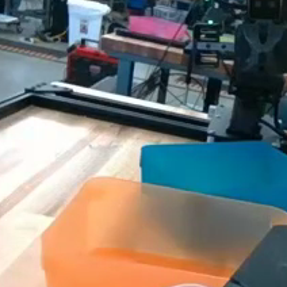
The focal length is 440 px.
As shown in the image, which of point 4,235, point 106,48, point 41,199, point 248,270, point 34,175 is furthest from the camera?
point 106,48

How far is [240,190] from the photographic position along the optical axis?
0.550 metres

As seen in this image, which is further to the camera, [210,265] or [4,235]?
[4,235]

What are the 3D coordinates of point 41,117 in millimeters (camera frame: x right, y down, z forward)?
(-156, -41, 763)

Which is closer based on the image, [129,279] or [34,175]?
[129,279]

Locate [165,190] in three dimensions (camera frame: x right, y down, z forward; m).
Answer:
(0.021, 0.042, 0.402)

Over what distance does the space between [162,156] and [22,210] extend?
153mm

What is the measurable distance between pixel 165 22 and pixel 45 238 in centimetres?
191.1

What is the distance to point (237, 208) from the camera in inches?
15.23

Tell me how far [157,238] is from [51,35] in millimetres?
5320

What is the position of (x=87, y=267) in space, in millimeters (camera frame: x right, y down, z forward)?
(-38, 87, 320)

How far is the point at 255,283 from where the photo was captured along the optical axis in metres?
0.069

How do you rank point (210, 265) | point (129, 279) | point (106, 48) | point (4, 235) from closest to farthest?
point (129, 279) → point (210, 265) → point (4, 235) → point (106, 48)

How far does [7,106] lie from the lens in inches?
29.59

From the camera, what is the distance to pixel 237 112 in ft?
2.387

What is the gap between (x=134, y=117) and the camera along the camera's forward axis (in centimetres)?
78.5

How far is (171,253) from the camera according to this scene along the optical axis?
0.388 meters

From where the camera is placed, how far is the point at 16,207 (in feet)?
1.587

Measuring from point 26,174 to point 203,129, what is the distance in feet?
1.059

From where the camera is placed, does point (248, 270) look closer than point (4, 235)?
Yes

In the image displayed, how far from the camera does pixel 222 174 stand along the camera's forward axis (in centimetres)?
55.2

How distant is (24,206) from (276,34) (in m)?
0.353

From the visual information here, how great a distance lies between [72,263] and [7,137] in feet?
1.239
